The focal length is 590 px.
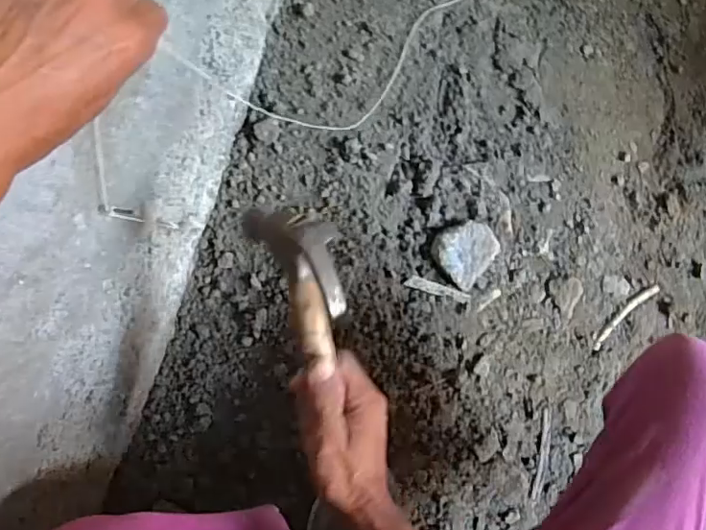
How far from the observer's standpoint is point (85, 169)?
0.347m

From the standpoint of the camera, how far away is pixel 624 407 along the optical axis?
0.446 metres

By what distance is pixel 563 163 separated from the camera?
70.5cm

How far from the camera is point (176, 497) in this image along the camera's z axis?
0.682 meters

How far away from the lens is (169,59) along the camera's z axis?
15.95 inches

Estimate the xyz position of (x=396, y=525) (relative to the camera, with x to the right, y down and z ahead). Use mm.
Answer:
(39, 185, 399)

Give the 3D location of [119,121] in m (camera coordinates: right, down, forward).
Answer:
(-0.155, -0.100, 0.372)

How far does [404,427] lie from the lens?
2.275ft

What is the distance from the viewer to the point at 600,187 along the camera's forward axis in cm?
70.3

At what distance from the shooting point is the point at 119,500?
0.689 m

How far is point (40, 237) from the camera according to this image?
12.69 inches

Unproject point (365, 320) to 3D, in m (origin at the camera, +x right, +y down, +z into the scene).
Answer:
(0.015, 0.065, 0.695)
